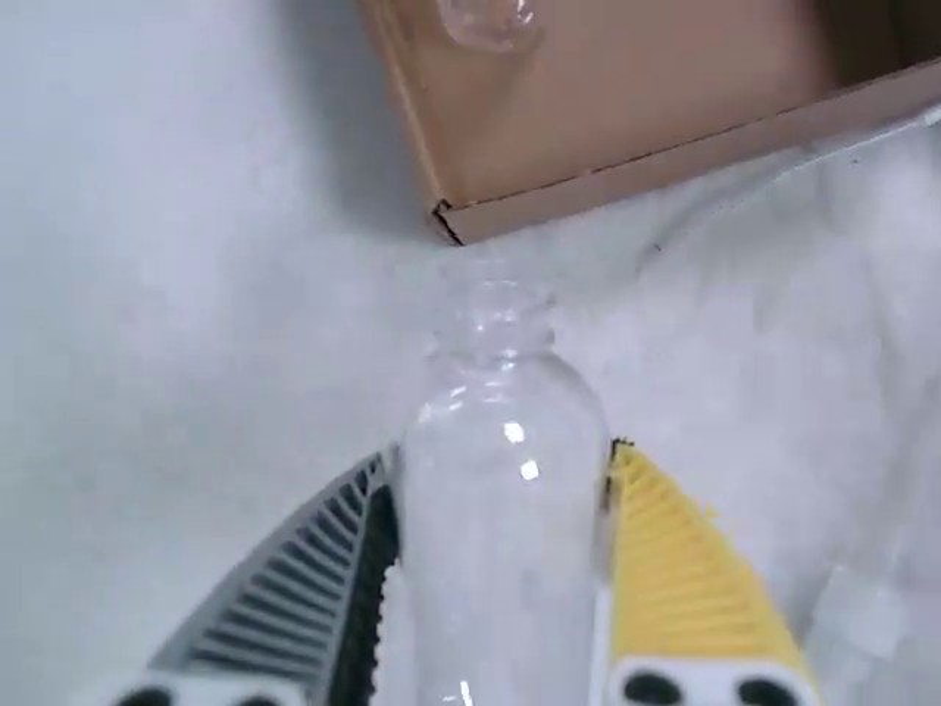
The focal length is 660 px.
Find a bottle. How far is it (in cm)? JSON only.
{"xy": [505, 449], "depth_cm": 11.4}
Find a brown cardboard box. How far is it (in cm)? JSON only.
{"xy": [635, 96], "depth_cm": 20.2}
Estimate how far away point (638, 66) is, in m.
0.202
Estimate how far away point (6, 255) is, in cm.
21.7
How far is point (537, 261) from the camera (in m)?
0.207
